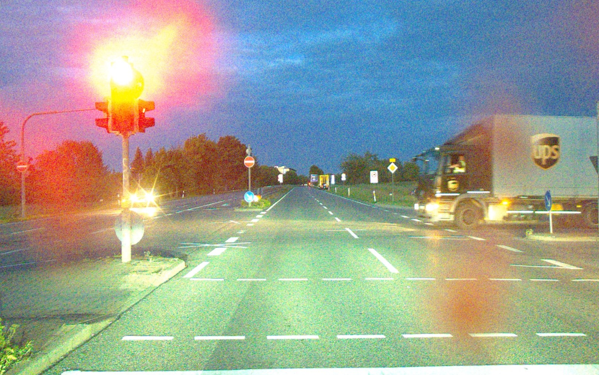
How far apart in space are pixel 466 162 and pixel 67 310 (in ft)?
57.3

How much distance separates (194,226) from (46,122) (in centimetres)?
1718

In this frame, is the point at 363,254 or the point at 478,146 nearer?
the point at 363,254

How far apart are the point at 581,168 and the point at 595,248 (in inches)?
305

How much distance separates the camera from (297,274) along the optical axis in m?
10.4

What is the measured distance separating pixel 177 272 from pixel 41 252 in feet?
19.2

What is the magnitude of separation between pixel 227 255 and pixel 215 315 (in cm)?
615

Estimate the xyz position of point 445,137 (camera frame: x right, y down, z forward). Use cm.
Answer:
(541, -174, 2224)

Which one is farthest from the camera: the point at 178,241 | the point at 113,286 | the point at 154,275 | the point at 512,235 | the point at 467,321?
the point at 512,235

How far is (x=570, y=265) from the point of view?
11792mm

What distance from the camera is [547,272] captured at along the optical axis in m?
10.8

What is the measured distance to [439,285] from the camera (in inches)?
362

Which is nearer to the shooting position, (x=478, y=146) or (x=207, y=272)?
(x=207, y=272)

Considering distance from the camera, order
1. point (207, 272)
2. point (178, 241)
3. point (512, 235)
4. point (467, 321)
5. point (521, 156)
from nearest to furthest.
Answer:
point (467, 321), point (207, 272), point (178, 241), point (512, 235), point (521, 156)

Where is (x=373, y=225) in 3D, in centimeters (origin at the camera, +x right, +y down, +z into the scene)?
(279, 138, 2282)

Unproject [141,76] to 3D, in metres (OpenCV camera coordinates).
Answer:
(-2.83, -1.89, 10.85)

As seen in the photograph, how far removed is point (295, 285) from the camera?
9268 mm

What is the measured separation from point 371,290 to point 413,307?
4.31 ft

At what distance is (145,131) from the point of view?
10.8 meters

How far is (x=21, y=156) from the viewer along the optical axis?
39.4 metres

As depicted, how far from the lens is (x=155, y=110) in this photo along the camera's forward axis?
10.8 meters

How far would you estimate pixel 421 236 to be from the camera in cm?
1840
